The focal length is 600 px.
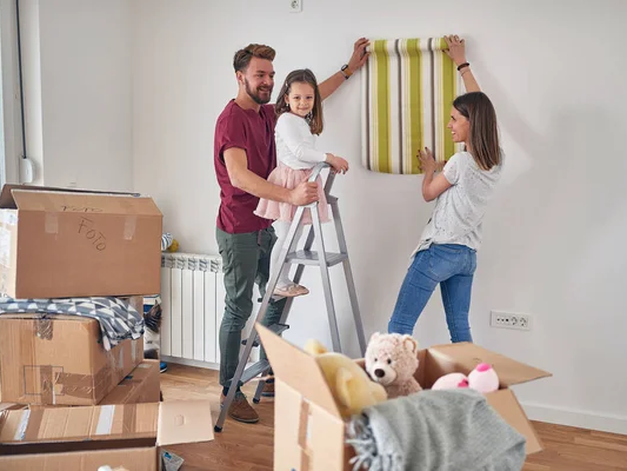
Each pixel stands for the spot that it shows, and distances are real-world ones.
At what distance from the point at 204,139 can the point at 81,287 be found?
1440mm

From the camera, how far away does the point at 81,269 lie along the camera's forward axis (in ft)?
6.59

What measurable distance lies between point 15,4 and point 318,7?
1.40 metres

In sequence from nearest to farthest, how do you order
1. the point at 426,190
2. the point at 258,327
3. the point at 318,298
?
the point at 258,327, the point at 426,190, the point at 318,298

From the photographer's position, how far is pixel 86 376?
1.97 m

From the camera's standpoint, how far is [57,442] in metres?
1.88

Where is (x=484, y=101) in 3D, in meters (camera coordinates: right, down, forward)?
(0.66, -0.52, 2.32)

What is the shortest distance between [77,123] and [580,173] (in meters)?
2.42

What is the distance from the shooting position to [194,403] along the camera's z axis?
196 centimetres

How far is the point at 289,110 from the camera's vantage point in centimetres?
259

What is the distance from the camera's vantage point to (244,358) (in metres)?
2.53

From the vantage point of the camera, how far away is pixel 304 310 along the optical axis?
3.13 meters

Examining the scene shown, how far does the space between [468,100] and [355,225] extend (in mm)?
891

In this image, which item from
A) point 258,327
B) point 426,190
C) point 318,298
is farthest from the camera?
point 318,298

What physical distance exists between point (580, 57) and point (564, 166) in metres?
0.47

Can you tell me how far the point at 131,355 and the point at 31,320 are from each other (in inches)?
18.6

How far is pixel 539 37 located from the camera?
259cm

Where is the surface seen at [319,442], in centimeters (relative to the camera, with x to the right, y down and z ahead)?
(1, 41, 120)

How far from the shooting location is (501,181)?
2711 mm

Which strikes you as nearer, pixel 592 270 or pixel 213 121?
pixel 592 270

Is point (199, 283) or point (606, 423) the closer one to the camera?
point (606, 423)

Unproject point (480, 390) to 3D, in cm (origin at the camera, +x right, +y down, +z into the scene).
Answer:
(38, 35, 135)

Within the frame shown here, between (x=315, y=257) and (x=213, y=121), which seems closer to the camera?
(x=315, y=257)
